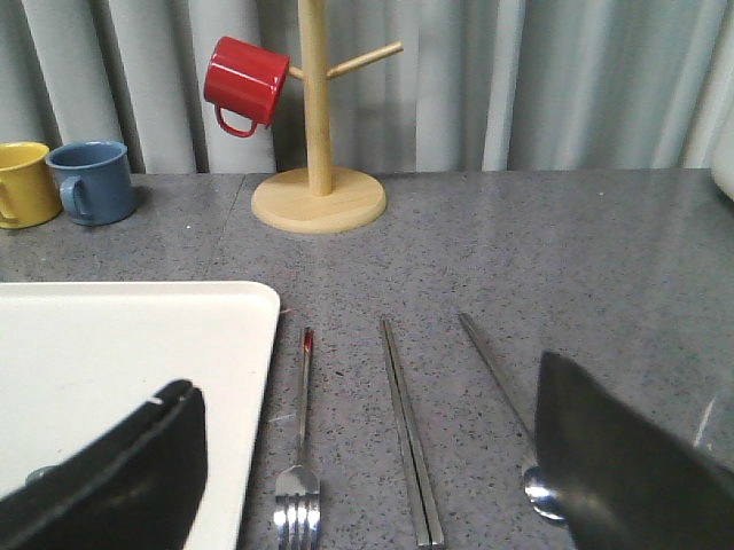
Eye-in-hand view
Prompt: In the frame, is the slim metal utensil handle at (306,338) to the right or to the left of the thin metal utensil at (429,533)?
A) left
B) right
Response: A)

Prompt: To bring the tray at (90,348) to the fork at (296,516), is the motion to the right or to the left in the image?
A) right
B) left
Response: A)

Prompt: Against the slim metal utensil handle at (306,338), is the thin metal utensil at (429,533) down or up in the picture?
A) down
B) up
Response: A)

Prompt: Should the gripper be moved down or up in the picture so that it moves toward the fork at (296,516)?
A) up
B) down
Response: B)

